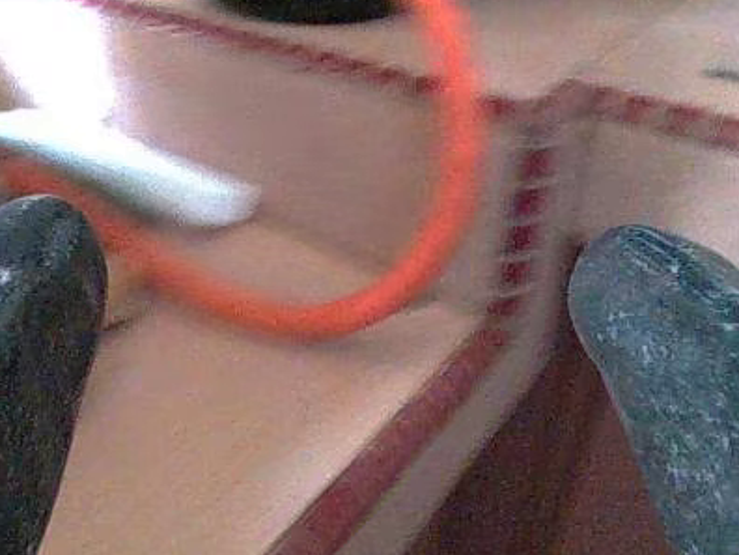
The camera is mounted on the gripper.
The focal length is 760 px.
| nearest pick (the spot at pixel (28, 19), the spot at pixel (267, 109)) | the spot at pixel (267, 109) |
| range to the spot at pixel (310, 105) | 377 mm |
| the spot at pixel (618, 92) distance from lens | 355 mm |
